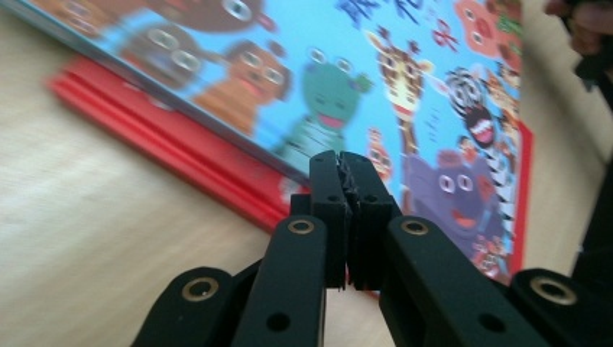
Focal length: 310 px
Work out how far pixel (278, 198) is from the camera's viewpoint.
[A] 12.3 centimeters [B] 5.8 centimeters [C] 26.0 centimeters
A

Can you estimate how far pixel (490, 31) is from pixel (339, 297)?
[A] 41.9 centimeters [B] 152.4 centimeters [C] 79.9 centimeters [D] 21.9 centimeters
D

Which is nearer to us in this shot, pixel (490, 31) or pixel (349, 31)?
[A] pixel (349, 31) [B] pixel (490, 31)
A

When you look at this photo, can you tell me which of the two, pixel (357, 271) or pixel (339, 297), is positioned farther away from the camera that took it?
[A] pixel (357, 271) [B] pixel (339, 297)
B

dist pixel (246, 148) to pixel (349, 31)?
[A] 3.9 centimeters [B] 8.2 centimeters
B

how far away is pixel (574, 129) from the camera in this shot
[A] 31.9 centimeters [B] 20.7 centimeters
A

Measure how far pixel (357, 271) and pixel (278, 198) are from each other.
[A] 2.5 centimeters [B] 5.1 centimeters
B

